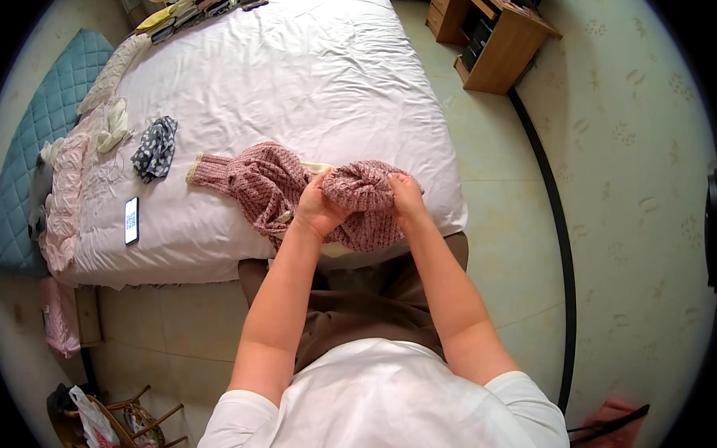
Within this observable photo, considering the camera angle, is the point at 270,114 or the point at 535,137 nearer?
the point at 270,114

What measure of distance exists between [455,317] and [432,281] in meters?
0.071

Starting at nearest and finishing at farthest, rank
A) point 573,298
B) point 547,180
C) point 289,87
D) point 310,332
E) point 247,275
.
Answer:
point 310,332 → point 247,275 → point 289,87 → point 573,298 → point 547,180

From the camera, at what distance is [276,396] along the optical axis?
220 mm

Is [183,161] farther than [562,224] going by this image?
No

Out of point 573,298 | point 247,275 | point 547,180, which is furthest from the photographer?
point 547,180

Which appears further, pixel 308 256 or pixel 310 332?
pixel 310 332

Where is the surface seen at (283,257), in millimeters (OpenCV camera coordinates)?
(-114, 52, 361)

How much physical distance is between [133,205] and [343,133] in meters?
0.752

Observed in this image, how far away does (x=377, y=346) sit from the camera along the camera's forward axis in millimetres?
370

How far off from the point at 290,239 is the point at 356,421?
0.277 meters

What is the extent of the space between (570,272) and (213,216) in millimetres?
1780

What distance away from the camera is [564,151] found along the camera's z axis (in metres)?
1.075

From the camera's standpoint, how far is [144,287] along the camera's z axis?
0.954 meters

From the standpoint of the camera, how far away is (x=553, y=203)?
1179mm

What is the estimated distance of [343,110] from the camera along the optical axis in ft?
2.213

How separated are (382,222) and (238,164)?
0.376m

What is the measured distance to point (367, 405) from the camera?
0.685 ft

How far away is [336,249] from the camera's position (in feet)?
1.961

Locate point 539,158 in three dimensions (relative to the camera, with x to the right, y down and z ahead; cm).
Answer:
(122.0, -45.0, 127.7)

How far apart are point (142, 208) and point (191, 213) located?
0.247 metres

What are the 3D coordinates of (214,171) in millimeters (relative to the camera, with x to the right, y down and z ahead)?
(-401, -152, 591)

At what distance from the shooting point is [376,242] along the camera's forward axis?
1.786 ft
